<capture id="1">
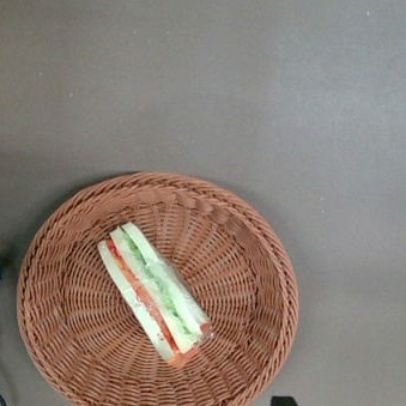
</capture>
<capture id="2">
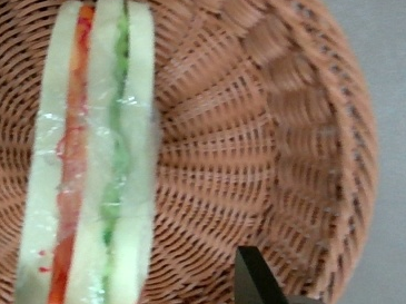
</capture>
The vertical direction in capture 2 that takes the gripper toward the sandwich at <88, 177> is up.
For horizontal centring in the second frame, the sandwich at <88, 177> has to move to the right.
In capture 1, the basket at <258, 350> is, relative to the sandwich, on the right.
